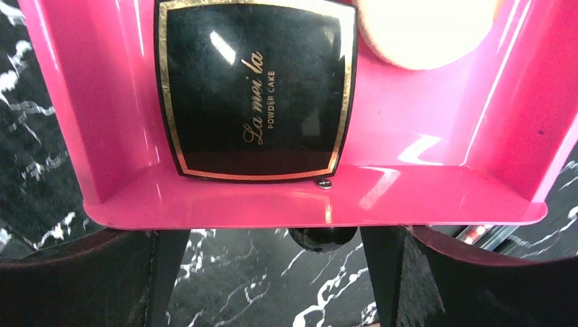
If only the left half of the picture were kept, would the part of the pink drawer @ (423, 163) be cropped out?
Answer:
yes
Where would you grab the pink drawer @ (423, 163), its left or right side, to pull it in toward the middle of the image?
Answer:
left
